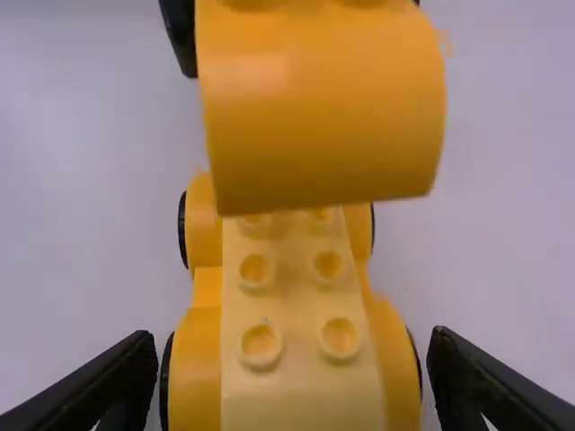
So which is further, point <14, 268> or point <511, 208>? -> point <511, 208>
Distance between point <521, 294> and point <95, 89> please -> 22.0 centimetres
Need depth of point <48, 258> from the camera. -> 12.6 centimetres
